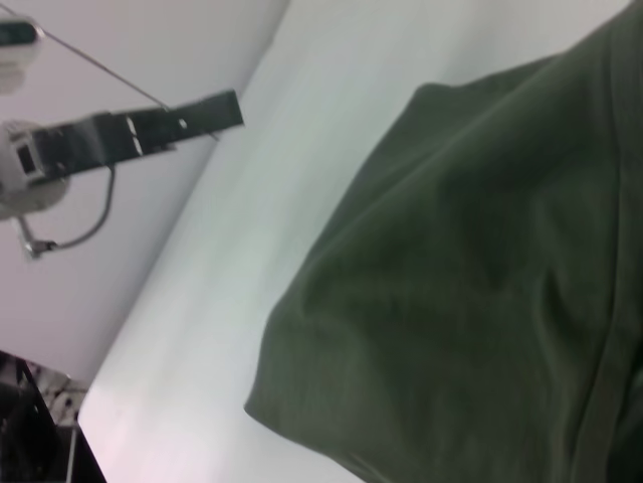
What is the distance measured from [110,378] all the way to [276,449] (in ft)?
1.474

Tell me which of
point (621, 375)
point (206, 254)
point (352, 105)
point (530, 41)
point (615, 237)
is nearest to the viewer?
point (621, 375)

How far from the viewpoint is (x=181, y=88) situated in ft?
2.899

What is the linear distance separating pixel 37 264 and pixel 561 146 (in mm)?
708

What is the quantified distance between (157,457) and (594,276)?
410 millimetres

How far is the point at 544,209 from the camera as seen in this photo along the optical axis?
27.8cm

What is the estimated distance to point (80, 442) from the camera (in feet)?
2.360

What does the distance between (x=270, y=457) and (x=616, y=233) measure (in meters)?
0.240

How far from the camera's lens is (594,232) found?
0.249m

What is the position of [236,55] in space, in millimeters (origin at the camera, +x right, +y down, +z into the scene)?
(-137, -282, 919)

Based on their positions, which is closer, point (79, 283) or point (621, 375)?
point (621, 375)

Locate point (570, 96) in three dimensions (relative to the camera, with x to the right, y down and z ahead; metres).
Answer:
(0.116, -0.071, 0.294)

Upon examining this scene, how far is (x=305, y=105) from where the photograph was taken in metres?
0.646

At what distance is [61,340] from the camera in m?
0.815

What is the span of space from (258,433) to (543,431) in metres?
0.224

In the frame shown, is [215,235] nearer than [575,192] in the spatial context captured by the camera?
No

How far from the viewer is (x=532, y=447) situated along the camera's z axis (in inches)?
8.82

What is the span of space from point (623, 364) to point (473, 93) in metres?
0.217

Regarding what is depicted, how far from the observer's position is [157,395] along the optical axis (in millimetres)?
590

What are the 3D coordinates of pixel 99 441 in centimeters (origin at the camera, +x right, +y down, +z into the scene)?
(-24.6, 21.3, 66.4)

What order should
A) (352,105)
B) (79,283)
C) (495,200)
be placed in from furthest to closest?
(79,283) > (352,105) > (495,200)

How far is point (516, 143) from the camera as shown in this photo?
1.004 ft

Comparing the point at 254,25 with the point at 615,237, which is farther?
the point at 254,25
